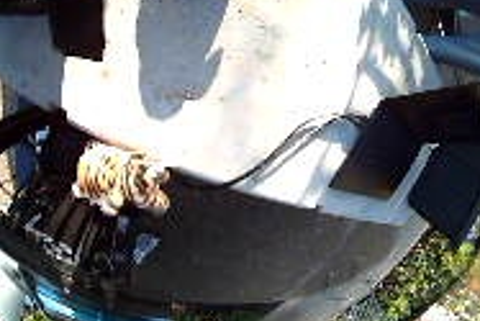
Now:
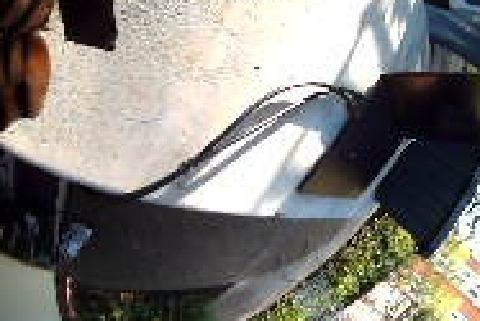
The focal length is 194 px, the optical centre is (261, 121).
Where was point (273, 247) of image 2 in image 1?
[324, 263]
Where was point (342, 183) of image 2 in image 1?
[369, 182]
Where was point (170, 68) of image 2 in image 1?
[254, 114]
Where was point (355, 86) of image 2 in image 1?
[360, 112]
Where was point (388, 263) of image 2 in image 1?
[442, 282]
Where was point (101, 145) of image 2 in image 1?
[218, 153]
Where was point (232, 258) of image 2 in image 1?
[282, 273]
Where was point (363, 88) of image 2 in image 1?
[367, 112]
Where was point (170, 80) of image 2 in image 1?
[254, 120]
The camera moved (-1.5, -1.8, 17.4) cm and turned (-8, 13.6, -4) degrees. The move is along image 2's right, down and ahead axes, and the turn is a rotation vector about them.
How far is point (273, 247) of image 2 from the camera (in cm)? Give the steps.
In image 1: (324, 263)
Lens distortion: too large to triangulate
Estimated depth ≈ 161.1 cm
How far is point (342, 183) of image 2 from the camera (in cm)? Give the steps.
In image 1: (369, 182)
Lens distortion: too large to triangulate
Estimated depth ≈ 39.9 cm
